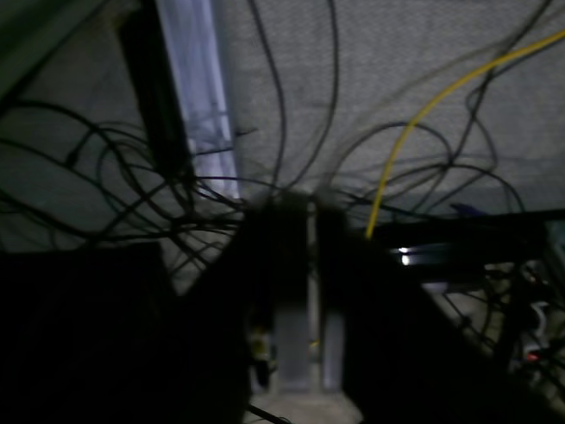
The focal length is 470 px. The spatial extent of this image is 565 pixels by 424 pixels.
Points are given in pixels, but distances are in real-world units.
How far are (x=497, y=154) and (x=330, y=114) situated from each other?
0.265 metres

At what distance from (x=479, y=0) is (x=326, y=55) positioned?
192 mm

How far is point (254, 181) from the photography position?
73.3cm

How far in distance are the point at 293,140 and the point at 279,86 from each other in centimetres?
8.4

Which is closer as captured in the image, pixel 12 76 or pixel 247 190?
pixel 12 76

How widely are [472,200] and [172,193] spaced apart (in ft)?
1.594

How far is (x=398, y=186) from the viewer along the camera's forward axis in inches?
29.46

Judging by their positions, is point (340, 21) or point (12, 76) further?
point (340, 21)

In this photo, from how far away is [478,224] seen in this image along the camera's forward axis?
780 millimetres

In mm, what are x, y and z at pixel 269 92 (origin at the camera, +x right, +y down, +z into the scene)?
(-15, -158, 650)

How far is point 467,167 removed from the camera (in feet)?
2.372

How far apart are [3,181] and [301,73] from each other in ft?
1.597

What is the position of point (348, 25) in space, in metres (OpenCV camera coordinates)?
(0.082, -0.227, 0.595)

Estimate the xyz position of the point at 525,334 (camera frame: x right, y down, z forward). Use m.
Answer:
(0.468, 0.235, 0.866)

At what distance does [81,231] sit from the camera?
2.687 feet

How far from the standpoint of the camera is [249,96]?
2.145 ft

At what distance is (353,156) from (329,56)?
0.156 m

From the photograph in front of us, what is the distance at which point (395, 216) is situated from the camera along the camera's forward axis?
2.590ft

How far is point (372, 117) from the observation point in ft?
2.207

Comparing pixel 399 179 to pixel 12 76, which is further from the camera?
pixel 399 179

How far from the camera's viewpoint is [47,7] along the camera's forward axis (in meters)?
0.219
